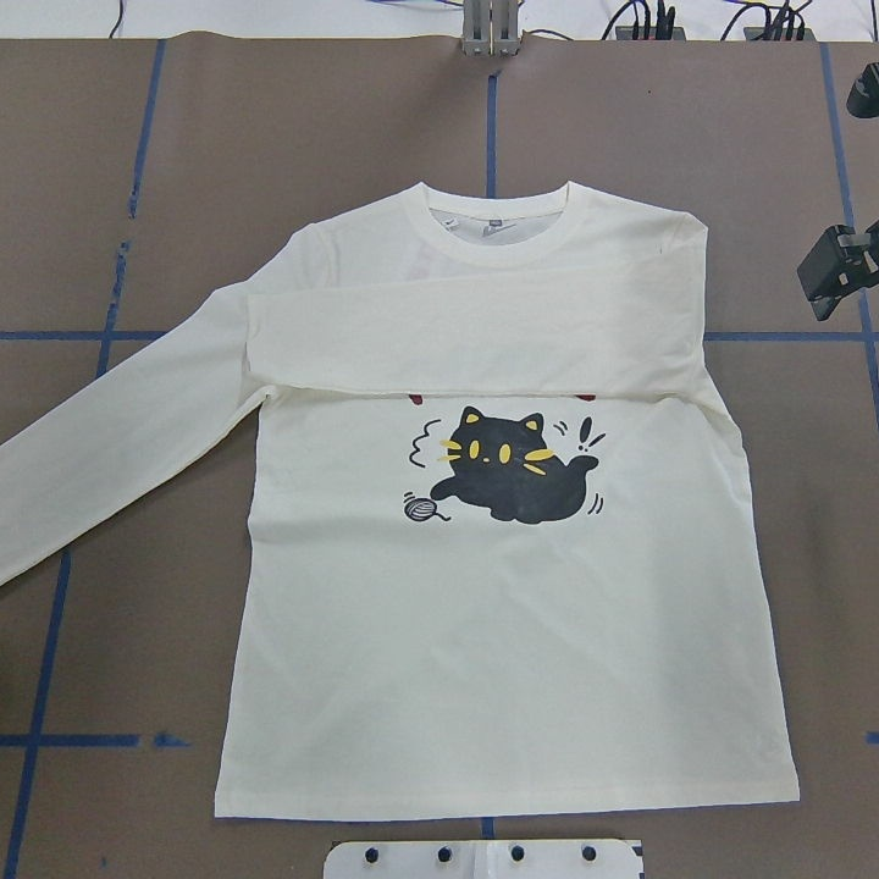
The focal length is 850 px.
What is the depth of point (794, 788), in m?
0.74
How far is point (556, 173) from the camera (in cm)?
97.3
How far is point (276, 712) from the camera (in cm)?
76.1
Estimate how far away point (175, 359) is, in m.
0.88
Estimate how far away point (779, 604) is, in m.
0.80
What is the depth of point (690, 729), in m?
0.76
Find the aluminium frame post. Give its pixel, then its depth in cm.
(490, 28), 99.4 cm
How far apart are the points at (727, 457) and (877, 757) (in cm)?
30.1
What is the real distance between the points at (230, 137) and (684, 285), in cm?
54.7
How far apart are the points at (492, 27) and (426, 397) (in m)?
0.46
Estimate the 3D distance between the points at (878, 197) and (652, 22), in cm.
38.5
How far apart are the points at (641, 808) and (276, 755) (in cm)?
32.0
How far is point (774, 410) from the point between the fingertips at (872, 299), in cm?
20.0
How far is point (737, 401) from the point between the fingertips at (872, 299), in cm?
20.6
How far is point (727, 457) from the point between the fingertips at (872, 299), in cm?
21.9
